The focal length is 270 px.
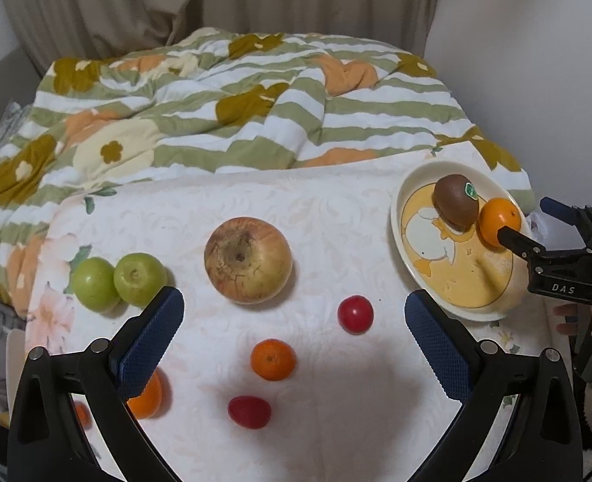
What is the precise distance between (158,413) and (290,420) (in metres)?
0.122

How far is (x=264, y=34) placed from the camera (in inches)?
36.31

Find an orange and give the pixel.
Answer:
[147, 394]

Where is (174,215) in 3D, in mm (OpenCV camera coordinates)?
(-138, -27, 279)

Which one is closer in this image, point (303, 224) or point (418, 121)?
point (303, 224)

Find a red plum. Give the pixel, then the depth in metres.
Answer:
[355,313], 0.212 metres

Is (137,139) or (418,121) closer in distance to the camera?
(137,139)

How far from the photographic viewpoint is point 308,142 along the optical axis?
22.53 inches

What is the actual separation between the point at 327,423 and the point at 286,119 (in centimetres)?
53.2

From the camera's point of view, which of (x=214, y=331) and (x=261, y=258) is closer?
(x=261, y=258)

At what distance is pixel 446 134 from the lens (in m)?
0.613

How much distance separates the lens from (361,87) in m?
0.709

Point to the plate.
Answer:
(405, 248)

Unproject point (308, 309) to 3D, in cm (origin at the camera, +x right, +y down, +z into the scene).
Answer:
(1.1, 6.2, 23.8)

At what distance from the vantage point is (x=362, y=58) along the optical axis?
77.0cm

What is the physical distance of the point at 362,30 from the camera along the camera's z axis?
1.003m

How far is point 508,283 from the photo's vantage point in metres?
0.234

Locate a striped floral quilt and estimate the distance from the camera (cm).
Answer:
(255, 92), 63.8 cm

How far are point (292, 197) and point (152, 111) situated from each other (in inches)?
25.33

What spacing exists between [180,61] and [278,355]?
100.9cm

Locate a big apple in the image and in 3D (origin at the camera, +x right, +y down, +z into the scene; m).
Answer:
(248, 266), at (-0.035, 0.019, 0.196)

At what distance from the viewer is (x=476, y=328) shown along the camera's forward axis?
0.223 metres
